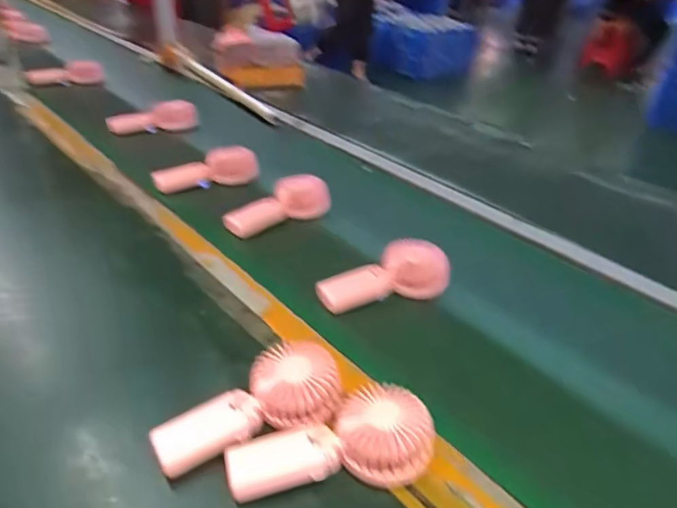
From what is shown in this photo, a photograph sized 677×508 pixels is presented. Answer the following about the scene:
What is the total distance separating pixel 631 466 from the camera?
48.0 centimetres

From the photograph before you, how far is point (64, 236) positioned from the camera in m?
0.755

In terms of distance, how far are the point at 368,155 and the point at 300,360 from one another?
64.9 centimetres

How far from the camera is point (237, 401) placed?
0.480 metres

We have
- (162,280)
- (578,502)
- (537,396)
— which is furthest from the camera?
(162,280)

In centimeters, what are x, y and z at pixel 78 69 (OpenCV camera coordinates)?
(-68.6, -48.7, 132.9)

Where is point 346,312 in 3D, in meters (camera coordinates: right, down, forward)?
(0.011, 0.075, 0.647)

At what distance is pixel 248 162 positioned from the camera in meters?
0.913

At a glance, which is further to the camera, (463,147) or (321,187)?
(463,147)

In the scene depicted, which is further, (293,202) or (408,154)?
(408,154)

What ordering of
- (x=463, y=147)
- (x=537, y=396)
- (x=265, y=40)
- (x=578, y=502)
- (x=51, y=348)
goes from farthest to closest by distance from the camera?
(x=265, y=40) → (x=463, y=147) → (x=51, y=348) → (x=537, y=396) → (x=578, y=502)

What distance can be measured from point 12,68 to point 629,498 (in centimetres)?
151.0

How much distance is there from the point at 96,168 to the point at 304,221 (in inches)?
15.80

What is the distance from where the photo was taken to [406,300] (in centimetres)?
66.5

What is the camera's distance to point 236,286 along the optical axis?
672mm

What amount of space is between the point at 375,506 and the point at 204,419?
0.562ft

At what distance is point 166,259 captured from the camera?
702 mm

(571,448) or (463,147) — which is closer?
(571,448)

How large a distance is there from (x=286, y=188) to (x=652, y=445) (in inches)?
23.72

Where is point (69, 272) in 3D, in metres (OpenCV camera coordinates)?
(-0.371, 0.026, 0.695)

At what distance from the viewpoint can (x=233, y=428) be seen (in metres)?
0.465

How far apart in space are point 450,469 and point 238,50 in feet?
4.053

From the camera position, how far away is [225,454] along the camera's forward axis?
443mm
